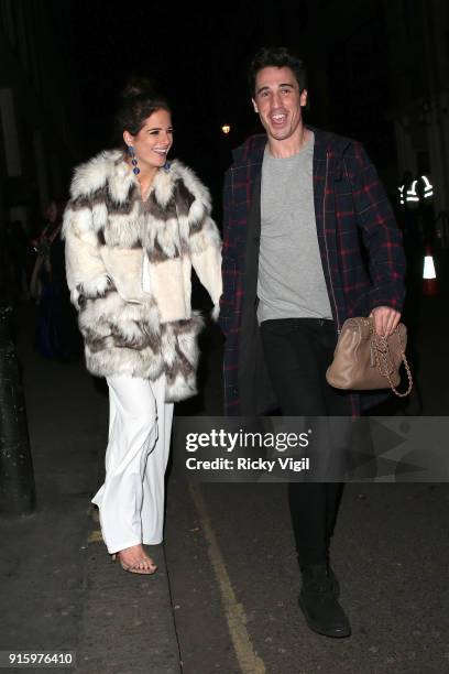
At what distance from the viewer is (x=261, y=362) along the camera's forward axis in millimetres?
3887

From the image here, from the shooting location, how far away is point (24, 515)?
4879 millimetres

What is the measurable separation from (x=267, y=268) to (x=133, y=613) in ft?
5.06

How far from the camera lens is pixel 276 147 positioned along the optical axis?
3.70 m

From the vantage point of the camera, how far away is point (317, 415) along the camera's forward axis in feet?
11.8

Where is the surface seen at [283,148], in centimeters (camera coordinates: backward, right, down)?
(-370, 25, -79)

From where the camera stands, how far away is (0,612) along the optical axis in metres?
3.67

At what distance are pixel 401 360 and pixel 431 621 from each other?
1.05 m

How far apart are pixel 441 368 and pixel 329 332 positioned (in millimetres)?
5165

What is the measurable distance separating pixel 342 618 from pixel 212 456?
10.00ft

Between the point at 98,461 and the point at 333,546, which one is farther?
the point at 98,461

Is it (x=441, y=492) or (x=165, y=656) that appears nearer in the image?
(x=165, y=656)

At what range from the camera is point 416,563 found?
4.12 m

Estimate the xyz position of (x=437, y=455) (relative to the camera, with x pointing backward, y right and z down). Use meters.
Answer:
(-5.79, 1.40, 0.78)

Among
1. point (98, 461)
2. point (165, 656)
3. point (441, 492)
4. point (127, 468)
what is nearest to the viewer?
point (165, 656)

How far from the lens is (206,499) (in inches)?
211

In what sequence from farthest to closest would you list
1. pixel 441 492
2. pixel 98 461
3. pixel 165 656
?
pixel 98 461, pixel 441 492, pixel 165 656

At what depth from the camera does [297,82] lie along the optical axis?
147 inches

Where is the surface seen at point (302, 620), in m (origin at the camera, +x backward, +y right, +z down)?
(-3.61, 0.32, 1.16)

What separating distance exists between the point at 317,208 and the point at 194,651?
1.82 meters

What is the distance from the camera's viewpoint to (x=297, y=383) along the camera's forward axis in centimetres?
359

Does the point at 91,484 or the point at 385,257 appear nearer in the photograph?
the point at 385,257

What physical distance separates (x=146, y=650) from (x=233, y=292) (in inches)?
58.5
